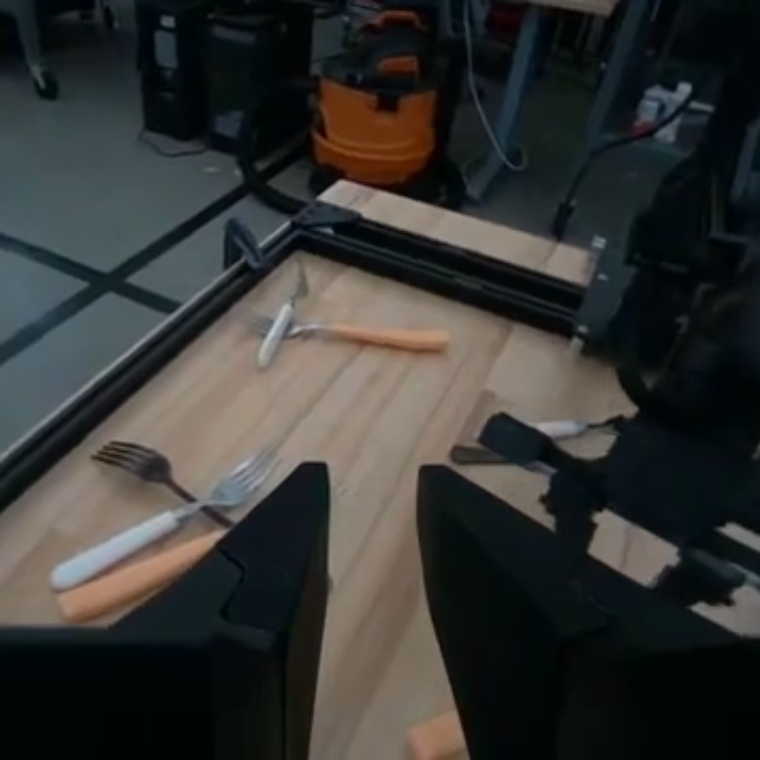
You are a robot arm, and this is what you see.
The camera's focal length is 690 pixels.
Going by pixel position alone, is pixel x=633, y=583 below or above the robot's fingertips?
below
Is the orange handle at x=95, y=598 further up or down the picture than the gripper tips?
down
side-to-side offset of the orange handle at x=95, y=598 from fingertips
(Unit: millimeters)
149 mm left
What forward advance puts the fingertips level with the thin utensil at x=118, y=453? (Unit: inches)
14.4 in
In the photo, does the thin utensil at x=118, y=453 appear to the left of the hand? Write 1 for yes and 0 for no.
1
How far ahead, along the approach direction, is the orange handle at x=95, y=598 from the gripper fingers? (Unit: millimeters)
254 mm
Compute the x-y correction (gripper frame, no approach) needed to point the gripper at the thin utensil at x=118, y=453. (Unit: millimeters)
161 mm left and 169 mm down
